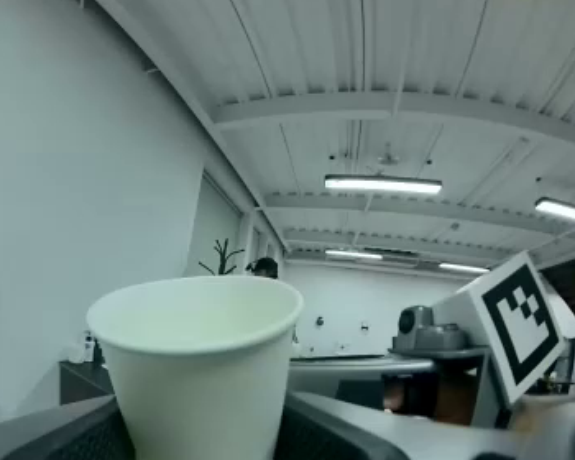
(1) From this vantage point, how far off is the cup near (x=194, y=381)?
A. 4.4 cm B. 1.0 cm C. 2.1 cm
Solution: A
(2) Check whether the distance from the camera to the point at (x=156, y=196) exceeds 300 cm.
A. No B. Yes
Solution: A
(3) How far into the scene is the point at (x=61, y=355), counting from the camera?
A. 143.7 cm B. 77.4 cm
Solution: B
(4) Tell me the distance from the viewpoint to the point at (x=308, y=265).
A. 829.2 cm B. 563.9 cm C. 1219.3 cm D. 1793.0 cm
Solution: B
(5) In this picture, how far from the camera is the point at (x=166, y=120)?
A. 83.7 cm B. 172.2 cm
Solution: B
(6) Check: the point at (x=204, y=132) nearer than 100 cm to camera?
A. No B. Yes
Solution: A
